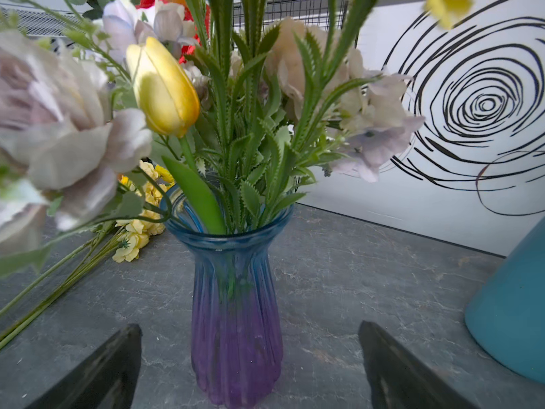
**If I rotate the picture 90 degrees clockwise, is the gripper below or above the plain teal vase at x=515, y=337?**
above

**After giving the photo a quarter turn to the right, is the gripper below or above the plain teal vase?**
above

